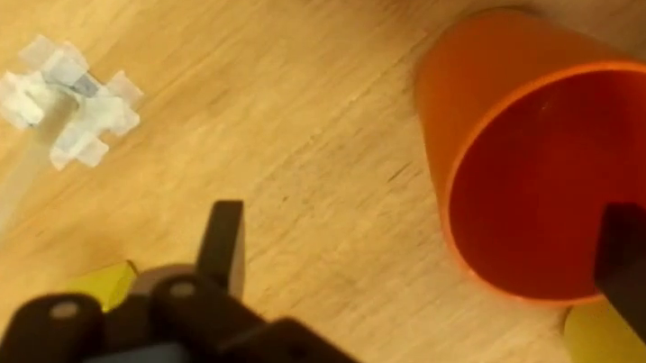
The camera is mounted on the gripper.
Input: How far back from the lens is pixel (136, 48)? Report lengths in centimeters.
Output: 23.6 cm.
Input: As seen in the photo, which lies farther from the camera: pixel (79, 102) or the orange-red cup at (481, 62)?
Output: Pixel (79, 102) lies farther out.
Input: Distance between pixel (405, 138) and the orange-red cup at (481, 62) please
Report lengths in centimeters.
Output: ~7.2 cm
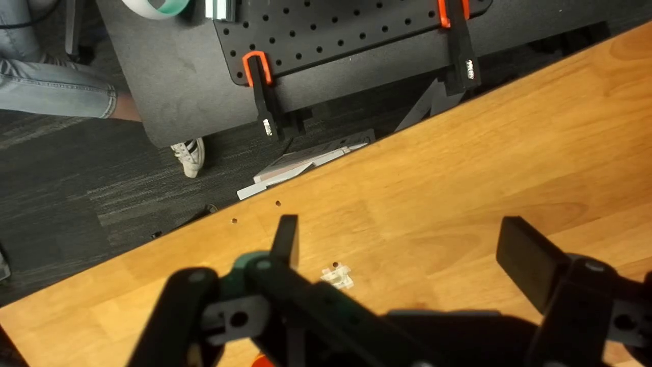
Input: How far back from the lens is pixel (209, 115)? Report lengths in centimeters.
Output: 56.8 cm.
Input: As seen in the photo, which lies farther from the camera: pixel (92, 323) or the clamps at (261, 99)?
Output: Pixel (92, 323) lies farther out.
Input: Distance between pixel (344, 34) and the clamps at (261, 99) please
Report lengths in centimeters.
Output: ~14.0 cm
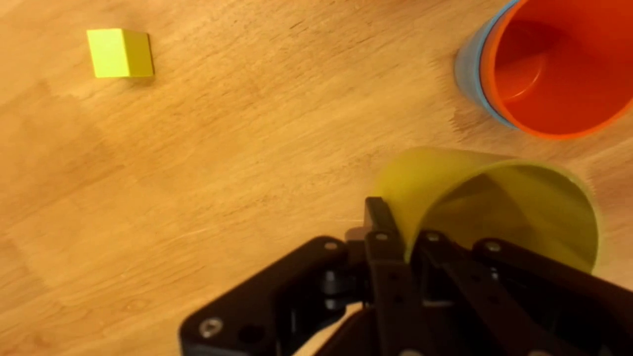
Input: How far back from the lens is the yellow cup at (499, 210)? Report lengths in centimeters.
Output: 18.6 cm.
Input: As seen in the photo, which lies farther from the camera: pixel (206, 295) or pixel (419, 73)?
Output: Pixel (206, 295) lies farther out.
Input: Distance between pixel (22, 324) and the yellow cup at (499, 210) please
Report lengths in centimeters.
Output: ~47.9 cm
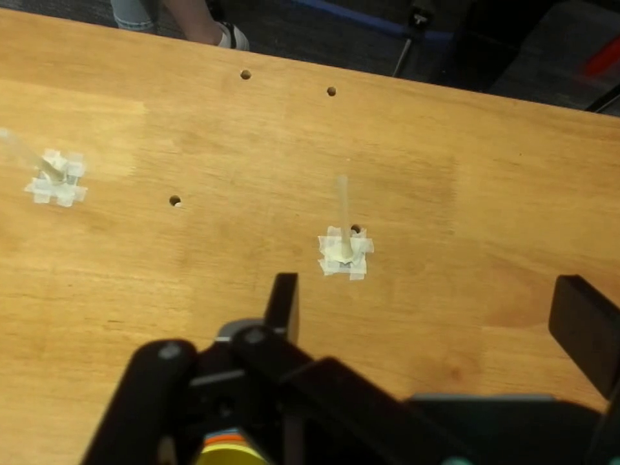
Input: How far back from the lens is the table at (229, 271)? Report lengths in centimeters.
Output: 40.8 cm.
Input: Distance between the table at (229, 271) and pixel (113, 107) please
Report lengths in centimeters.
Output: ~17.9 cm
